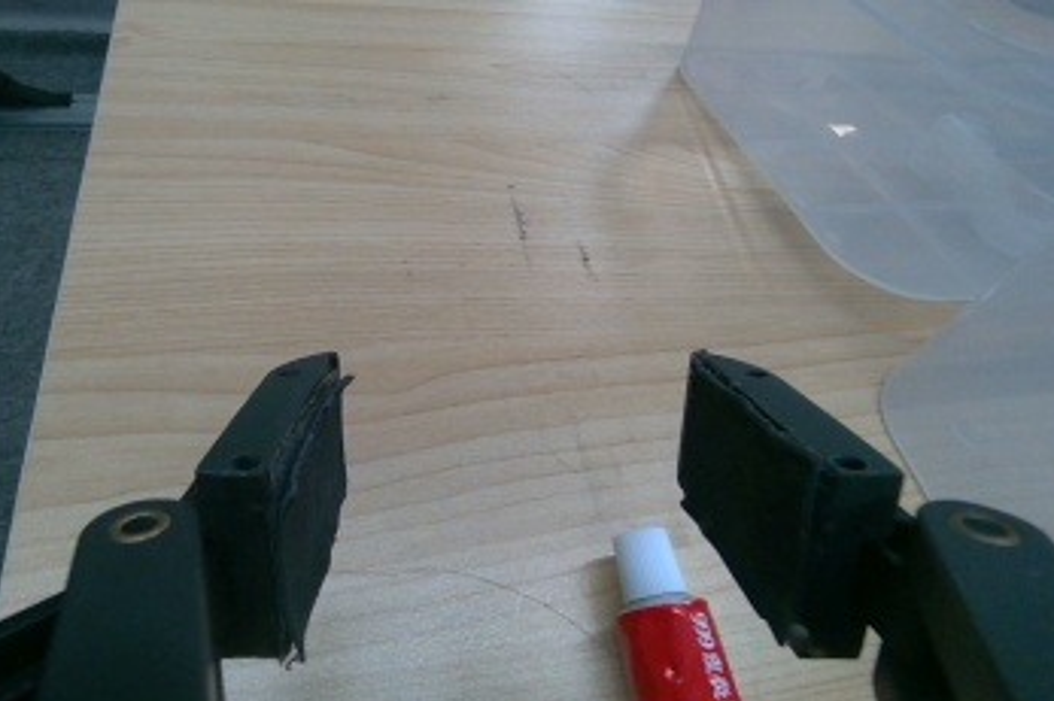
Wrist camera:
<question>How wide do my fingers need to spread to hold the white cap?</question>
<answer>About 0.014 meters</answer>
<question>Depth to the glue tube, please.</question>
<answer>About 0.143 meters</answer>
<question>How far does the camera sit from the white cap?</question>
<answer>About 0.155 meters</answer>
